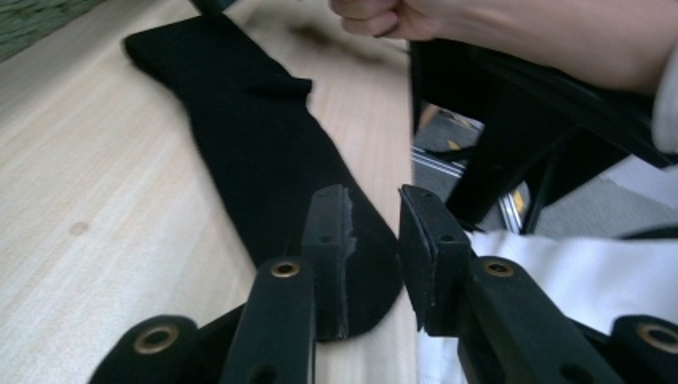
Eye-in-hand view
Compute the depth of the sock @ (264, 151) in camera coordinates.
0.193 m

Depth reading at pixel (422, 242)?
0.078 m

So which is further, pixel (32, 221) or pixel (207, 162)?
pixel (207, 162)

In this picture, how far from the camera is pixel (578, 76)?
0.303 m

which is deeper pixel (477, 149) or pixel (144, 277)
pixel (477, 149)

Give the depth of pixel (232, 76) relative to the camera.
0.221 m

